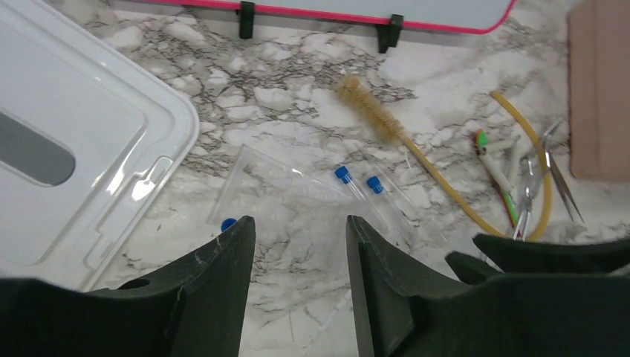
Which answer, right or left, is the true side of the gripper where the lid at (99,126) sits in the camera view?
Left
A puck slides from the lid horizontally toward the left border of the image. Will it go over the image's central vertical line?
No
